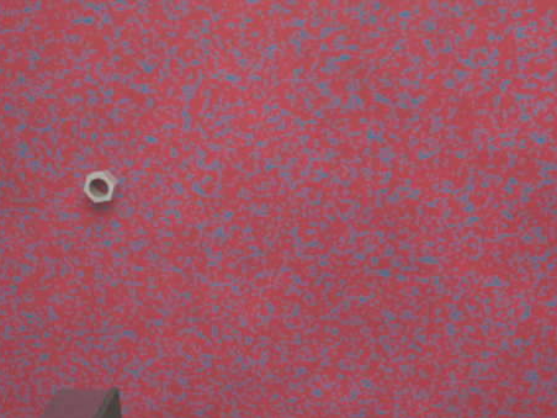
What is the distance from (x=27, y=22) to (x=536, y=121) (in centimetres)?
17.0

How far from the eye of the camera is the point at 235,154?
184 mm

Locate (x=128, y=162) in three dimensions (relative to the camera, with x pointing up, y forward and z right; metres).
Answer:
(0.016, 0.187, -0.052)

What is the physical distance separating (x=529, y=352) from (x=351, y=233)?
0.269ft

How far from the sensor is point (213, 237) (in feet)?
0.634

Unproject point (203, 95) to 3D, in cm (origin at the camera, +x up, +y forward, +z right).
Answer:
(3.8, 17.9, -2.5)

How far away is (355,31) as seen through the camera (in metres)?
0.171

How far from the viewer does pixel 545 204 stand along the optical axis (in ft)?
0.606

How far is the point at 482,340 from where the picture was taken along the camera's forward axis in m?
0.201

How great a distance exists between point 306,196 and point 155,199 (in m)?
0.053

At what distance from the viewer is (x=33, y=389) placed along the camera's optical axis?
0.705ft

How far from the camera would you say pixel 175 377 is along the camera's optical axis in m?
0.211

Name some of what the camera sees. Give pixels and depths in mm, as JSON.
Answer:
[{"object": "nut", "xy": [93, 190], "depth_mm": 187}]

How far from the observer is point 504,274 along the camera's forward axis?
19.3 centimetres

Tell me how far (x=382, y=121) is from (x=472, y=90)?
30 mm
